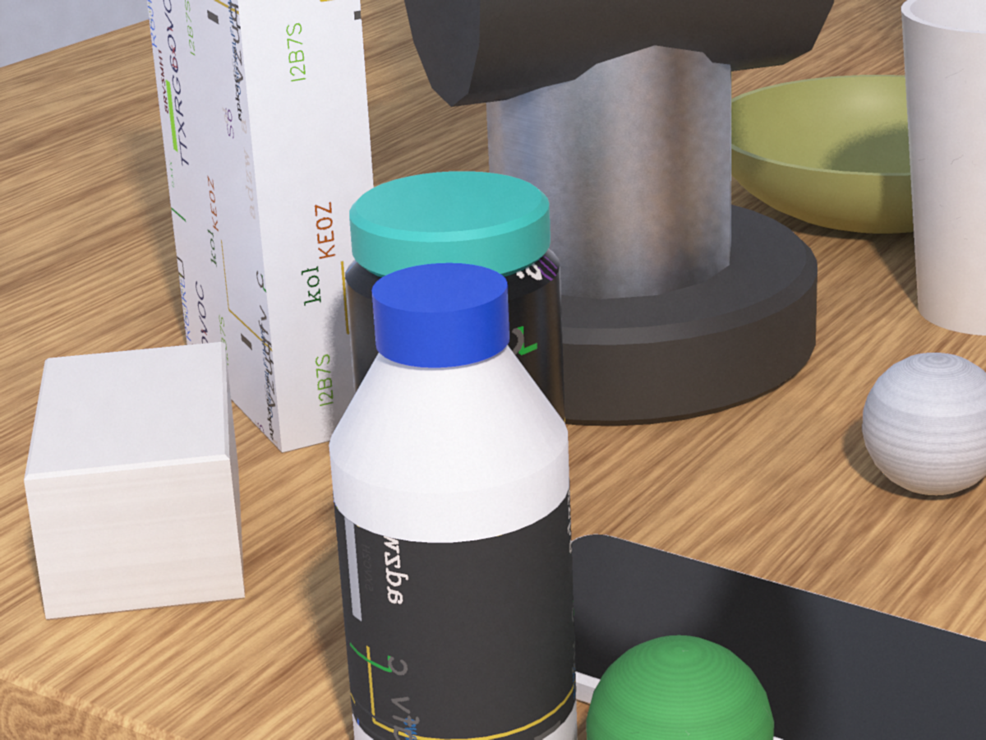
In terms of depth, which comes first from the camera: the bottle at (x=453, y=524) or the bowl at (x=831, y=141)? Answer in JSON.
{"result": "bottle"}

Please report the distance between the lens and the ball at (x=928, y=423). (Unit: m) Answer in JSON.
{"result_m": 0.566}

What's the depth to the block at (x=135, y=482)? (Unit: m) Answer in JSON.
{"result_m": 0.532}

How far does the camera sit from the spot at (x=295, y=226)? (Unit: m) Answer in JSON.
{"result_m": 0.610}

whats closer to the camera the spot at (x=469, y=454) or the spot at (x=971, y=405)
Answer in JSON.
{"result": "spot at (x=469, y=454)"}

In terms of distance from the camera, does the spot at (x=426, y=191) exceed the spot at (x=484, y=116)? Answer in JSON.
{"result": false}

In this photo, does the spot at (x=497, y=739) lie less than 0.27 m from the point the shot was taken from? Answer in JSON.
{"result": false}

